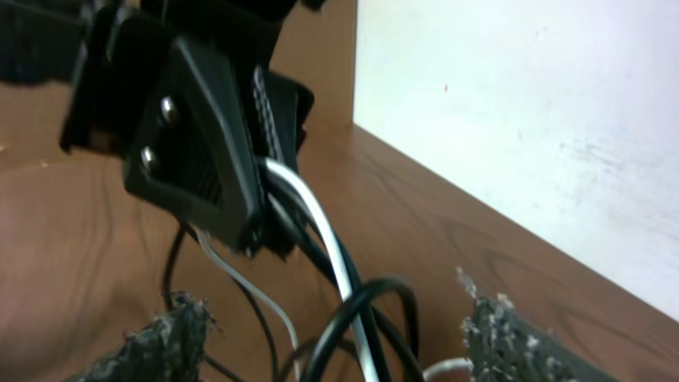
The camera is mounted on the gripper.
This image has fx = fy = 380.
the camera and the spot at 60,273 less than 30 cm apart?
no
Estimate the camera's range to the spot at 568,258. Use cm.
Looks like 52.7 cm.
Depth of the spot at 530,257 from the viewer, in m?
Somewhere near 0.527 m.
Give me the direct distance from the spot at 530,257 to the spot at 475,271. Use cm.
approx 9.1 cm
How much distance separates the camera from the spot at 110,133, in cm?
Looks like 15.2 cm.
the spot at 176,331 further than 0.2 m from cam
no
